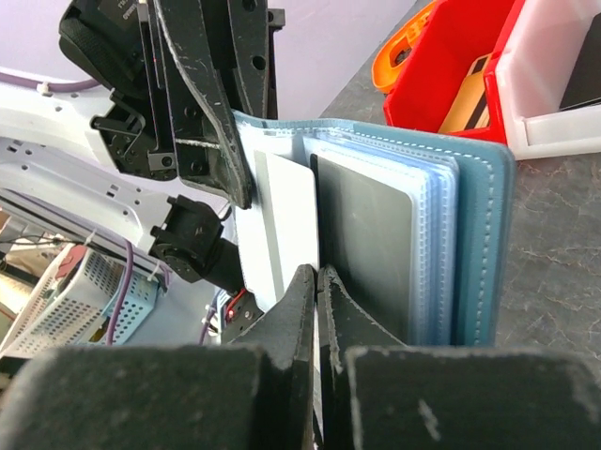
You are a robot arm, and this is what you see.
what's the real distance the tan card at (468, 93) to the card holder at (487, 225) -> 36.8 centimeters
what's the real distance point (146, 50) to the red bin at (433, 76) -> 28.6 centimeters
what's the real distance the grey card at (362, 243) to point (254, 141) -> 7.2 centimeters
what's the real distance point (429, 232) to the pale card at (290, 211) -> 6.6 centimeters
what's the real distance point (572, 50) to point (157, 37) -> 31.2 centimeters
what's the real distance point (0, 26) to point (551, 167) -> 76.0 centimeters
